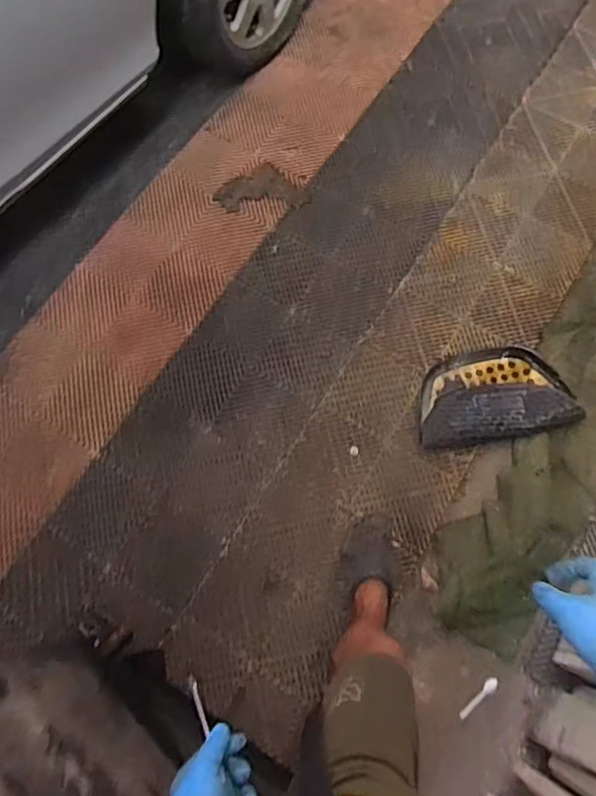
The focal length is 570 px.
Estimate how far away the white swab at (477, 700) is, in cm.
125.2
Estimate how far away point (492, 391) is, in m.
1.460
